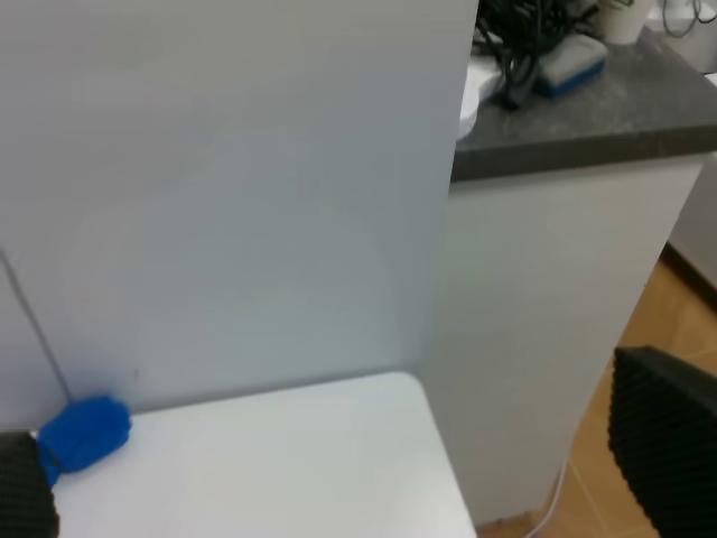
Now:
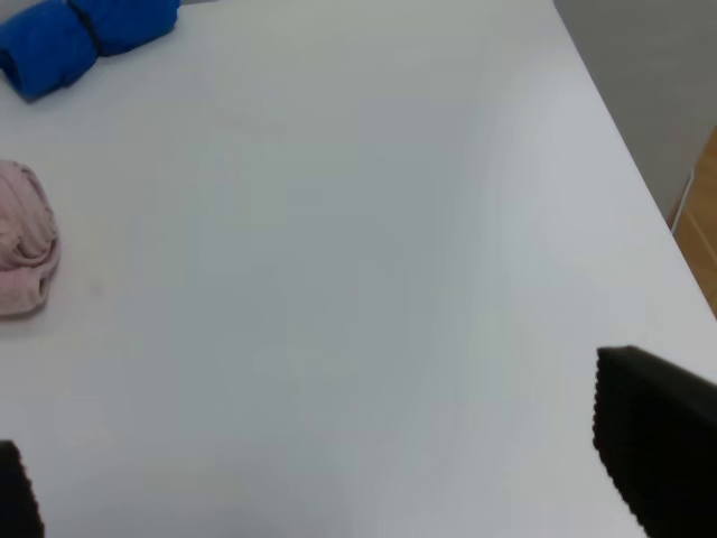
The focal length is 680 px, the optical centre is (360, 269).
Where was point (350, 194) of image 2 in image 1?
out of view
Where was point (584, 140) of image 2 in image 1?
out of view
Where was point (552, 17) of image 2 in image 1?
[385, 431]
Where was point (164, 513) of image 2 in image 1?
out of view
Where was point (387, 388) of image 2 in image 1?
out of view
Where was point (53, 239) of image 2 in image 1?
out of view
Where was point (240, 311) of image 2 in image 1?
out of view
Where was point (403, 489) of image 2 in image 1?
out of view
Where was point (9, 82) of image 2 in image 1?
out of view
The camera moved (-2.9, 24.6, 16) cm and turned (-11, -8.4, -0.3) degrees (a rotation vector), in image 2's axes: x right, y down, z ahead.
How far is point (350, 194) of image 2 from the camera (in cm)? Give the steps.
Match in image 1: out of view, so can't triangulate
Depth: about 45.2 cm
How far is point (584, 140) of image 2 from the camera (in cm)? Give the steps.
Match in image 1: out of view, so can't triangulate
Depth: about 48.8 cm
